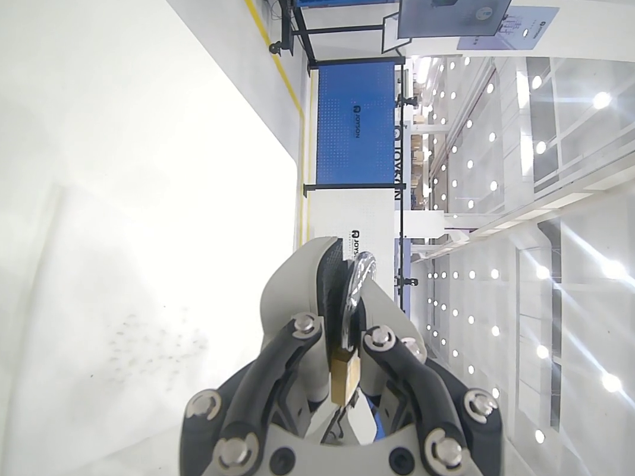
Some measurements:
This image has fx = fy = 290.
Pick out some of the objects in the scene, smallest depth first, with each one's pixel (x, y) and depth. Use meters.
- blue partition panel: [357, 101]; 3.206 m
- white partition panel: [364, 218]; 3.227 m

